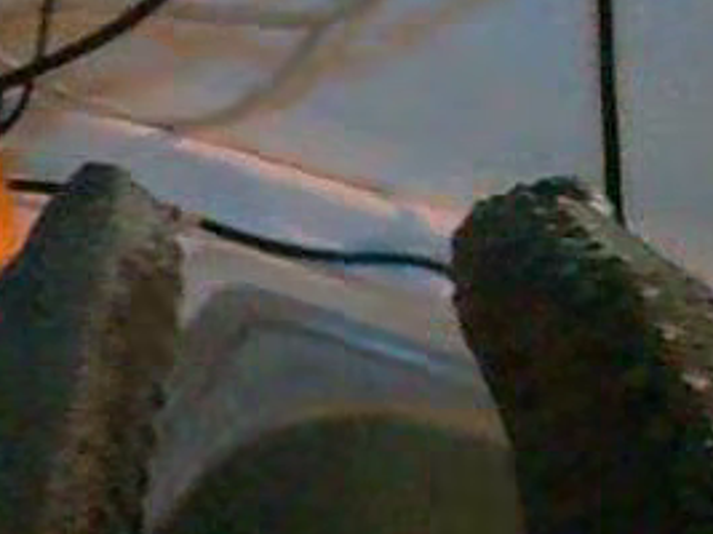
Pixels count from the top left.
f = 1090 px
Using depth, how far is the spot at pixel x=500, y=351 from the spot at pixel x=343, y=92?
Answer: 38.4 centimeters.
Is it the case that the spot at pixel x=12, y=329 is closer to the camera than the spot at pixel x=546, y=228? (yes/no)
Answer: Yes.
At what distance from the camera does the spot at pixel x=500, y=351 appear?
Answer: 9.7 centimeters.
Is the spot at pixel x=116, y=463 less than 4 centimeters away from where the picture was taken? (yes/no)
Answer: No.
How far away does the spot at pixel x=343, y=92 sit from the point where this was shot?
Answer: 47.1 centimeters.
the depth at the spot at pixel x=642, y=249?
Answer: 8.9 centimeters.
How far is the spot at pixel x=602, y=409 away from the spot at pixel x=116, y=463?
Answer: 3.4 centimeters.
